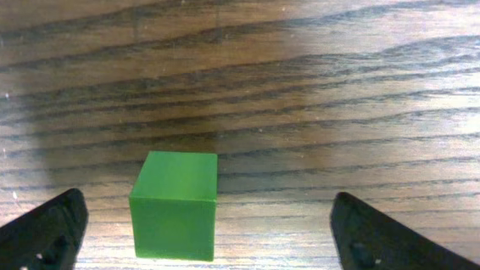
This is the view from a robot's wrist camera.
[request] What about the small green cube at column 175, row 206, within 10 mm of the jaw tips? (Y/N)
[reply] N
